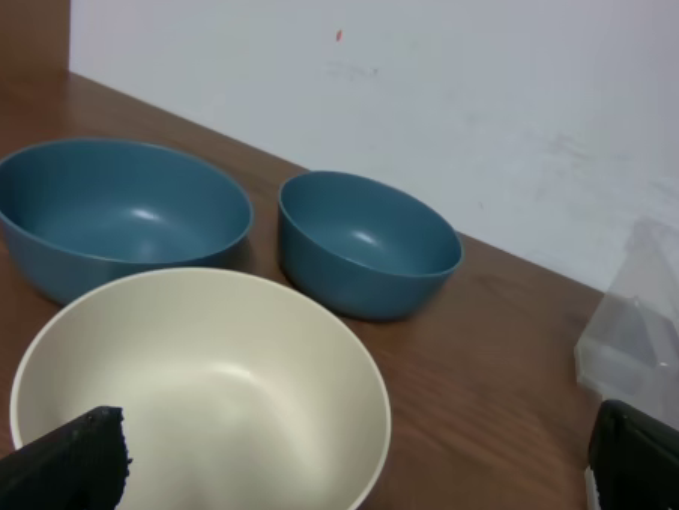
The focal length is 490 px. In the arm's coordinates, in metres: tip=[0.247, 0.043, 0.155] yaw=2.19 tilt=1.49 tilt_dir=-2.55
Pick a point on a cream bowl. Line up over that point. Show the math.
Cream bowl: at (203, 378)
Going straight down, the gripper lands: below the picture
Gap right in the picture ≈ -0.039 m
Gap up in the picture ≈ 0.149 m
Picture right, in the arm's axes = (cos(yaw), sin(yaw)) = (cos(2.19), sin(2.19)) = (-0.580, 0.814)
Picture up, in the arm's axes = (-sin(yaw), cos(yaw)) = (-0.814, -0.580)
Move = gap right × picture right + gap up × picture up = -0.039 × (-0.580, 0.814) + 0.149 × (-0.814, -0.580) = (-0.099, -0.118) m
New position = tip + move = (0.247, 0.043) + (-0.099, -0.118) = (0.148, -0.075) m
Length of the move = √((-0.099)² + (-0.118)²) = 0.154 m
Lined up already (within 0.02 m)? 0.154 ≥ 0.02, so no
